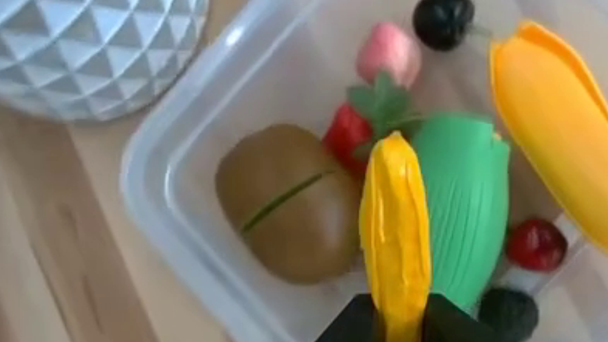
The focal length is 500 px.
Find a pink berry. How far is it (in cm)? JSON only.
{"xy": [390, 53], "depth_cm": 19.7}
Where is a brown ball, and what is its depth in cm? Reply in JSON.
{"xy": [290, 222], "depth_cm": 18.3}
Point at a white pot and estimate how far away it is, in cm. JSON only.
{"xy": [47, 20], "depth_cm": 17.0}
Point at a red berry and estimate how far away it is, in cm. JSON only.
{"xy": [347, 133], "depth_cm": 19.7}
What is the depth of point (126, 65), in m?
0.211
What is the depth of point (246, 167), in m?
0.190
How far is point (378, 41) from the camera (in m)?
0.198
